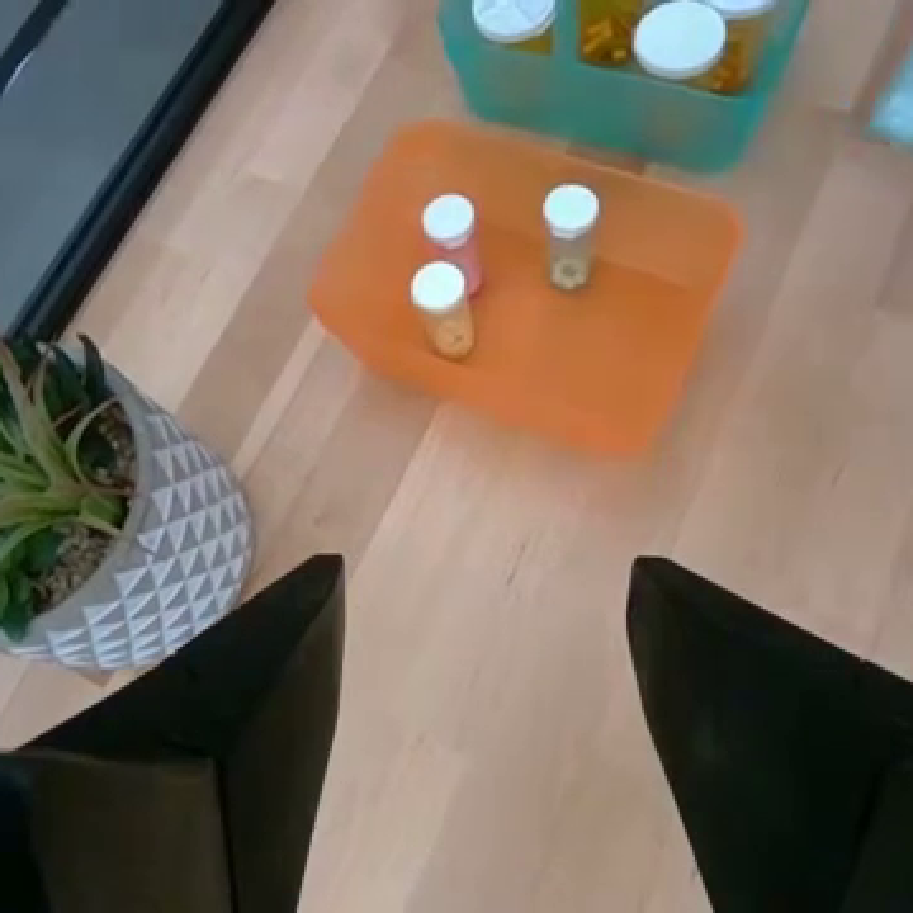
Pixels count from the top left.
Quick check: width of the orange bin (mm)? Tell me briefly. Something like 135 mm.
Next: overall length of the orange bin. Measure in mm. Tell me briefly. 196 mm end to end.
How far does the round white cap @ (450, 214) sit from the orange bin @ (574, 369) (mm)? Tell me briefly. Around 106 mm, point to point.
